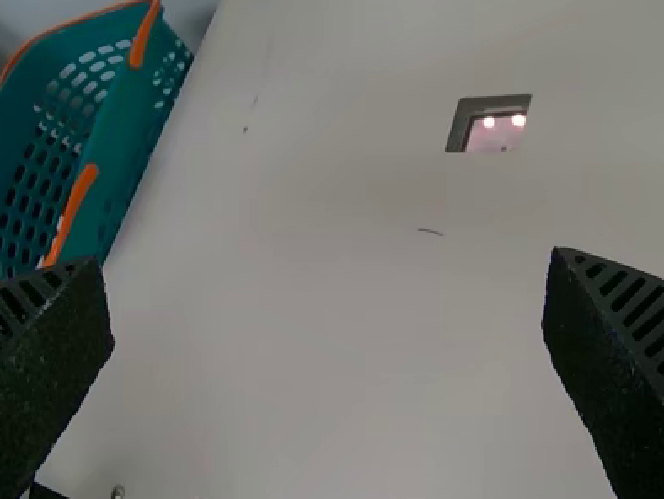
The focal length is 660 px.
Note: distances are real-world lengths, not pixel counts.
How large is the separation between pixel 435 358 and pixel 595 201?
0.153 metres

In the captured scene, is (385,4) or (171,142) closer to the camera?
(385,4)

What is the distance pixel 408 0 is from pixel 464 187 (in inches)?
8.89

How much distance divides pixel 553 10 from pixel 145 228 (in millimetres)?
444

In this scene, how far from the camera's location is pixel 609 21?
1.629 feet

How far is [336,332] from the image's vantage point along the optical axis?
1.684ft

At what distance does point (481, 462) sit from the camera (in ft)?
1.347

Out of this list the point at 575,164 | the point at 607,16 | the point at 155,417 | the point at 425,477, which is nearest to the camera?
the point at 425,477

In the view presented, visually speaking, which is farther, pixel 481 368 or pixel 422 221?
pixel 422 221

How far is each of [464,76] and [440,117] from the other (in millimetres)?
40

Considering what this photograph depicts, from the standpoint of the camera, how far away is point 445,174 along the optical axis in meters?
0.520

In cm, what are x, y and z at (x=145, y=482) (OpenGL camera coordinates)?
(-15.6, -19.6, -55.4)

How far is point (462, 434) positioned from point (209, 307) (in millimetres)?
271

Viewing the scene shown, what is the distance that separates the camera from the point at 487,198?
0.490m

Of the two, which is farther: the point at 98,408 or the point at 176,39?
the point at 176,39

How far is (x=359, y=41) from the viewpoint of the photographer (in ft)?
2.107

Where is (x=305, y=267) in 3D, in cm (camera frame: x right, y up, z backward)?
(-2.1, -1.5, -55.9)

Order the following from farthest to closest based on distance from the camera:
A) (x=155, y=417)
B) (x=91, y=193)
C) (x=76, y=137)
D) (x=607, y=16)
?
(x=76, y=137) → (x=91, y=193) → (x=155, y=417) → (x=607, y=16)

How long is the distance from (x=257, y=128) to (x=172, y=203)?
0.386ft

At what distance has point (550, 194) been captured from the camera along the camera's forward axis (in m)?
0.463

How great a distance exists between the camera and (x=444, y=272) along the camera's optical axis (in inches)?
19.04

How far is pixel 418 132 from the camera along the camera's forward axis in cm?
55.4

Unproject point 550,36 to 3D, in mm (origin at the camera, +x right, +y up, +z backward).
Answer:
(173, 169, -521)
